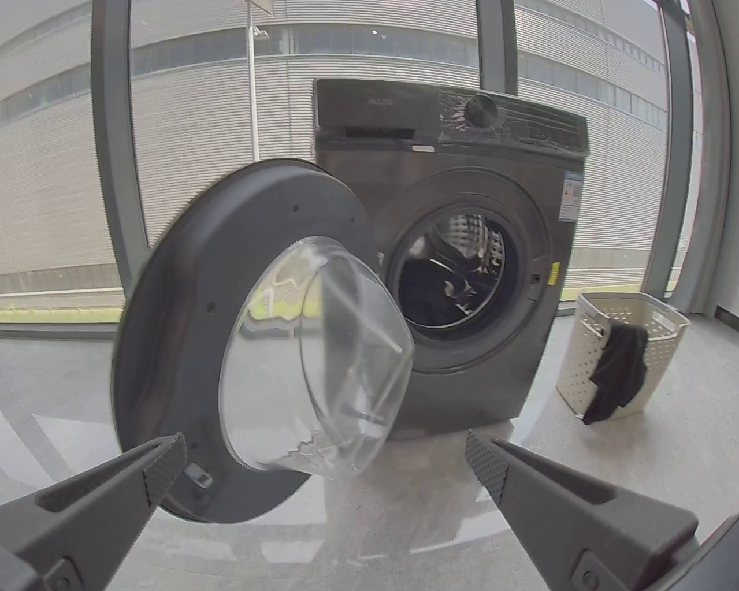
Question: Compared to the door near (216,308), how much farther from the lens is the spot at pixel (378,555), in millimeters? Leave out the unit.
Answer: 294

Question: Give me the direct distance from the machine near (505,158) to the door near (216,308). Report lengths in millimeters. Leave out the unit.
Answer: 560

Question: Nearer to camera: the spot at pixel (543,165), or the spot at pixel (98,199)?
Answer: spot at pixel (543,165)

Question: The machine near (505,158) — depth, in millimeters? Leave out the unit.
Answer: 522

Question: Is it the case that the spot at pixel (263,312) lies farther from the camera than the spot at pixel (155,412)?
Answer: Yes.

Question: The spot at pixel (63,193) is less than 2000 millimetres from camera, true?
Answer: Yes.

